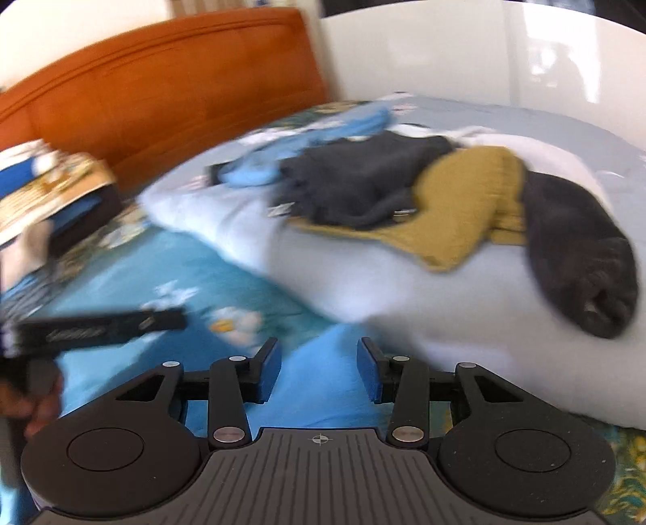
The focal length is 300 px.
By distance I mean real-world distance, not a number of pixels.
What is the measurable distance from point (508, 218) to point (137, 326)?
0.328 metres

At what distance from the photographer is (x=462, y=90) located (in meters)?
1.137

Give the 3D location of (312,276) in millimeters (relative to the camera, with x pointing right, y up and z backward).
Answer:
(-8, 0, -298)

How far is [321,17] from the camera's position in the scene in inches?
51.87

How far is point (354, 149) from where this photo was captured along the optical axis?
35.1cm

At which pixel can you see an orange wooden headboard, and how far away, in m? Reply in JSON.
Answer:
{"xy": [161, 89], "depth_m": 0.843}

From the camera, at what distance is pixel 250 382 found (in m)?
0.088

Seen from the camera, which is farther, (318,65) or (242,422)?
(318,65)

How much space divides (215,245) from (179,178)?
0.941 ft

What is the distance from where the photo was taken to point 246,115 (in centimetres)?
113.8

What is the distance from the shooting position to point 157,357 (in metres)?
0.297

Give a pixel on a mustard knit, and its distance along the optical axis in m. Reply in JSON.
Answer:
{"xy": [456, 218], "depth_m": 0.258}

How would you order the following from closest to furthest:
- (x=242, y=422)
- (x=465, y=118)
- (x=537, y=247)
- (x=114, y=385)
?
(x=242, y=422), (x=537, y=247), (x=114, y=385), (x=465, y=118)

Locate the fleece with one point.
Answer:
(318, 387)

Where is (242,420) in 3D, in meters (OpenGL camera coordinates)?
(-0.018, -0.033, -0.062)

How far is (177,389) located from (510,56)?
155.9cm

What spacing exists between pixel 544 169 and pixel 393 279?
0.222 m

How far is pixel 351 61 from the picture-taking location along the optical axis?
141.3 centimetres

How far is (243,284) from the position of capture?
0.369 m

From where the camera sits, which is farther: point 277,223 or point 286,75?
point 286,75
